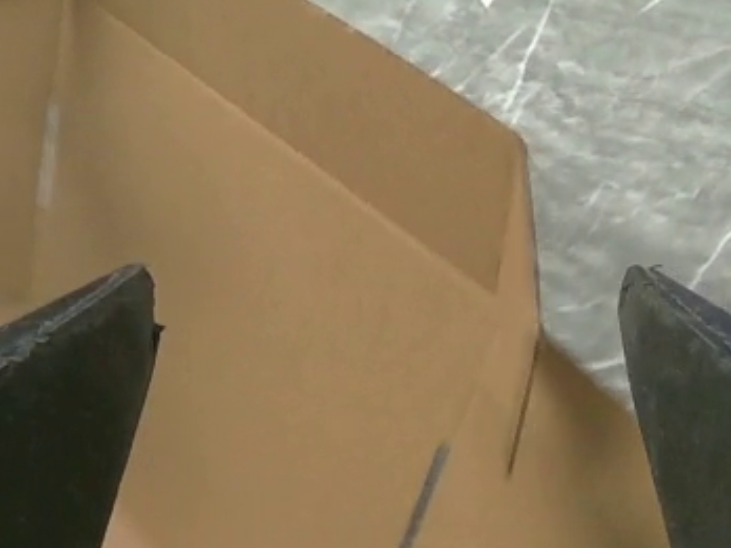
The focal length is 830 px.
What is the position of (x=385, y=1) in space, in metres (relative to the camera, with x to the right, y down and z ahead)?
(0.015, -0.203, 0.598)

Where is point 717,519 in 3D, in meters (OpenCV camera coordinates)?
(0.044, 0.031, 0.104)

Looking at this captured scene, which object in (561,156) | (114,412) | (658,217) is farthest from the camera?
(561,156)

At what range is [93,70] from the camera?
0.37 metres

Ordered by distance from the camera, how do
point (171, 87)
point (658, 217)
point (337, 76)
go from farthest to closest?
point (658, 217), point (171, 87), point (337, 76)

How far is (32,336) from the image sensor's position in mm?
110

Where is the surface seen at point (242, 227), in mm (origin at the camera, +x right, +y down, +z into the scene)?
(-48, -18, 325)

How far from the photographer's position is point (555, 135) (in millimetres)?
507

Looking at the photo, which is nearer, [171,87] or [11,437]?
[11,437]

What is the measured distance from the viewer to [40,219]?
42.6cm

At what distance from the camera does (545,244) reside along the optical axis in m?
0.47

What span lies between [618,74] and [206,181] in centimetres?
31.1

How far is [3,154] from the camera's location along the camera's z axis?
401 mm

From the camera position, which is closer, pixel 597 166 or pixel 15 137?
pixel 15 137

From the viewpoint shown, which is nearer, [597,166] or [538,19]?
[597,166]

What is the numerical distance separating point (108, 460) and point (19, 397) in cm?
3.2

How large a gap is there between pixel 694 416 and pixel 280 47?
0.20 metres

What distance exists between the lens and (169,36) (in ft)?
1.06

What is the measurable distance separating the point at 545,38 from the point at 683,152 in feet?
0.43

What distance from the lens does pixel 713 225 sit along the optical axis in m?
0.46

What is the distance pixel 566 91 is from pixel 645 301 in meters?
0.42

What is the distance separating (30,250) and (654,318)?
0.38 metres

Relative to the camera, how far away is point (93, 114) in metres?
0.37
